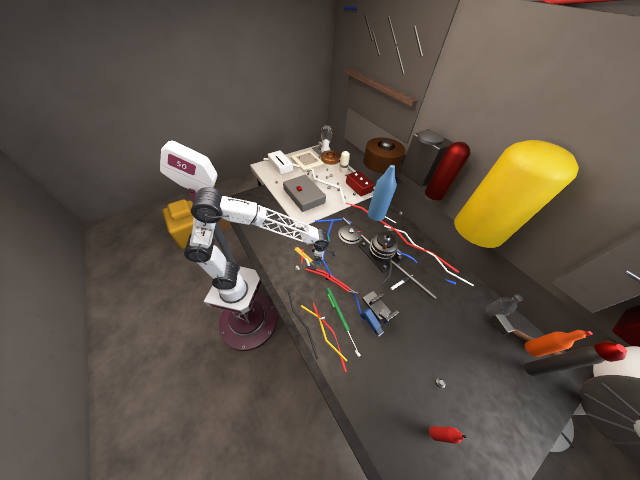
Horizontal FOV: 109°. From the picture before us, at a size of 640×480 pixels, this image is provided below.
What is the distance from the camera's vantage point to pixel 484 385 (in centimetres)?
128.5

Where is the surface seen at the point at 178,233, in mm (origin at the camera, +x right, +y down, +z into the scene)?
(-1603, -74, 2571)

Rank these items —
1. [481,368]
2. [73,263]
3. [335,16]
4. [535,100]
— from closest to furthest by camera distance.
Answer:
[481,368] < [535,100] < [73,263] < [335,16]

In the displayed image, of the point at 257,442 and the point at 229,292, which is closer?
the point at 229,292

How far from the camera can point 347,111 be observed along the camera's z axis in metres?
3.407

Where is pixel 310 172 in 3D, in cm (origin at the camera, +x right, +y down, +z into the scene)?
(-10.2, -72.8, 244.7)

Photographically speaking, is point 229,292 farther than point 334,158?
No

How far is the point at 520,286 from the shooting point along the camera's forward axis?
90.68 inches

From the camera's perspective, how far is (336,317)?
148.8cm

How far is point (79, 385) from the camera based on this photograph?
5.952ft

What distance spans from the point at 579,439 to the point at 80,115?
533.3 cm

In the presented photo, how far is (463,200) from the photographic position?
7.719 ft

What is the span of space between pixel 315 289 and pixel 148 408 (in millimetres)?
1686

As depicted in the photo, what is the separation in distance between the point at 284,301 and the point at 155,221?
8.401ft

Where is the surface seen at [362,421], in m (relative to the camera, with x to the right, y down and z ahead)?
(0.217, 0.927, 1.160)

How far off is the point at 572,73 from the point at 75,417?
13.522 feet

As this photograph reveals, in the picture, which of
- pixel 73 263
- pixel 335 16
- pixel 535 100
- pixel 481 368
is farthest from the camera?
pixel 335 16

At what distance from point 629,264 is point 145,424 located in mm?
3503

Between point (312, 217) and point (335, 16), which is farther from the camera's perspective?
point (335, 16)

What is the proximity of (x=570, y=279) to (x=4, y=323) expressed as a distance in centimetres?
392.0

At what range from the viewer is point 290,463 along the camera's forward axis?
1659 mm

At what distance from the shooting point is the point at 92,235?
285.1 cm

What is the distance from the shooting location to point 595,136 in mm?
1451
